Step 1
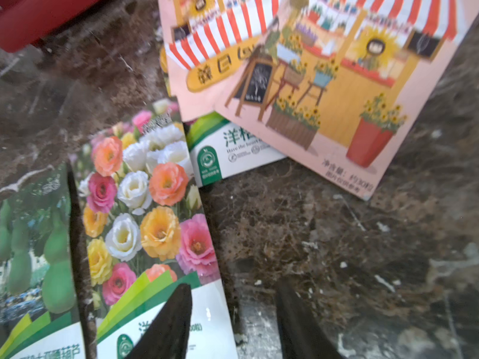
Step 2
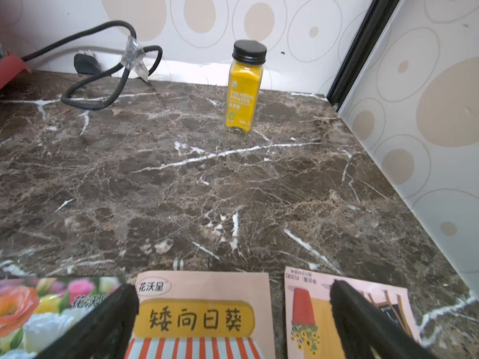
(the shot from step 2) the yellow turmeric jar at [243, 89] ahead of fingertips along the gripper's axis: 224 millimeters.
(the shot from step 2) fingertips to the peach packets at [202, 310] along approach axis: 33 millimeters.
